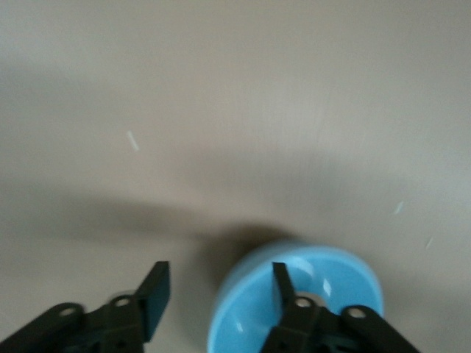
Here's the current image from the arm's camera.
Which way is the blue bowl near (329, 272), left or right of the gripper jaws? right
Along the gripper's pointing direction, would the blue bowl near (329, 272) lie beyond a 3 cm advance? yes
